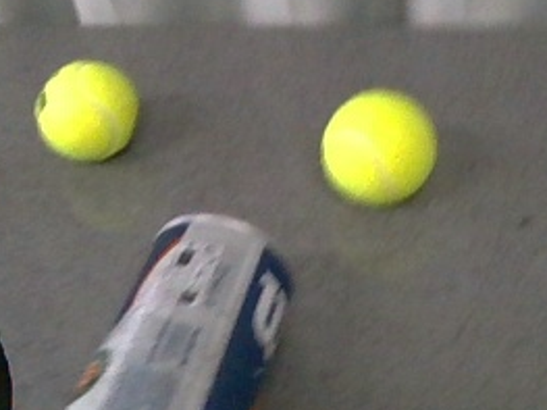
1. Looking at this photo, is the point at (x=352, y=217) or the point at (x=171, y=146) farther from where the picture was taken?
The point at (x=171, y=146)
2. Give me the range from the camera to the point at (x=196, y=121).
59.7 cm
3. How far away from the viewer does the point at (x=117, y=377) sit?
33.8 cm
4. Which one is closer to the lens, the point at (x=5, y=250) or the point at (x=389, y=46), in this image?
The point at (x=5, y=250)
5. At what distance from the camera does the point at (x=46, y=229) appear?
52.8 cm
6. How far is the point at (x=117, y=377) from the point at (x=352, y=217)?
20.6 cm
